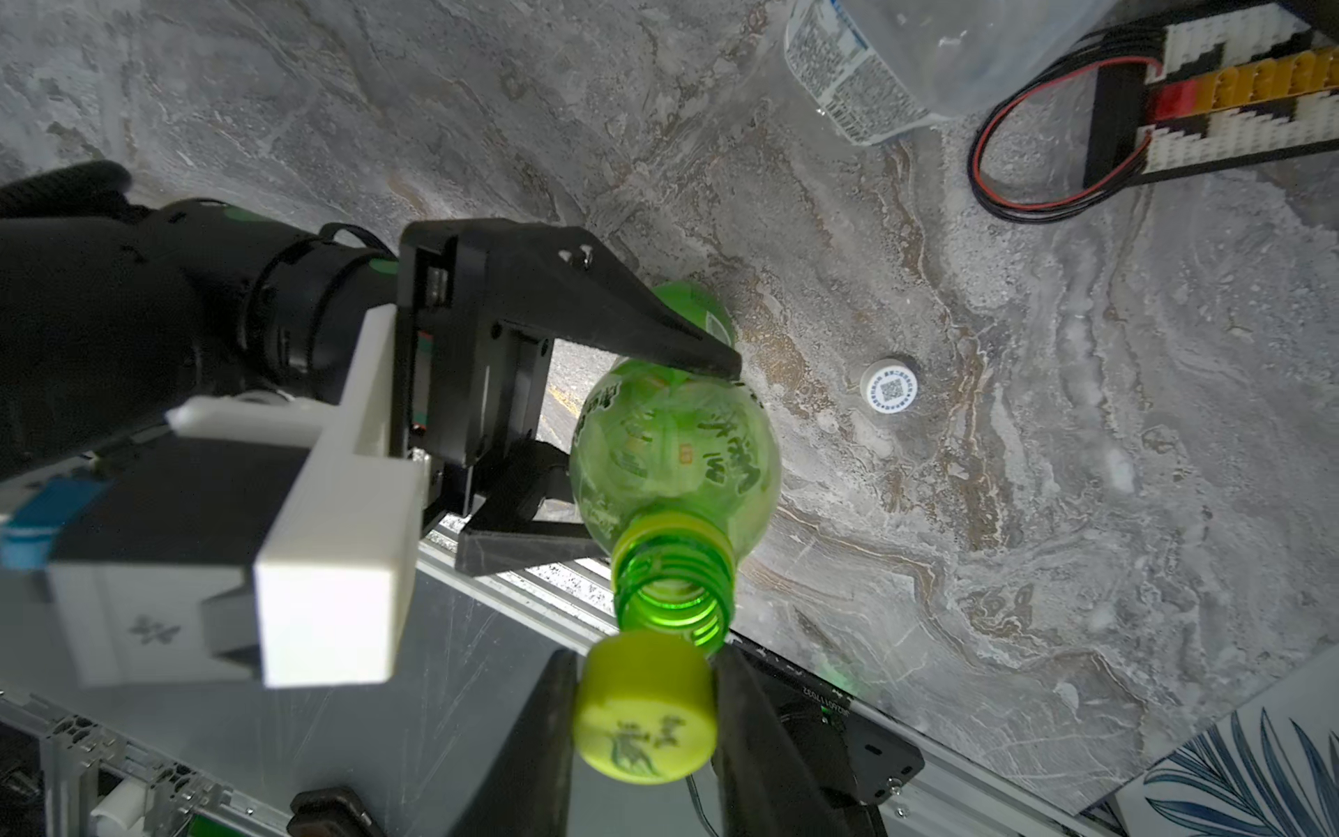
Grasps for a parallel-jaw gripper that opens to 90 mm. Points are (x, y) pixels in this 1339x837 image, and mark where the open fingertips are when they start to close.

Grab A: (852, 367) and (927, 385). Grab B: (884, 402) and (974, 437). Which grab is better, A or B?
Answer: A

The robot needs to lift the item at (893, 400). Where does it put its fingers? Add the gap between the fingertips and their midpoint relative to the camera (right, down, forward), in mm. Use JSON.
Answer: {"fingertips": [[856, 415], [918, 352]], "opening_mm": 50, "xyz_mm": [150, -15, 296]}

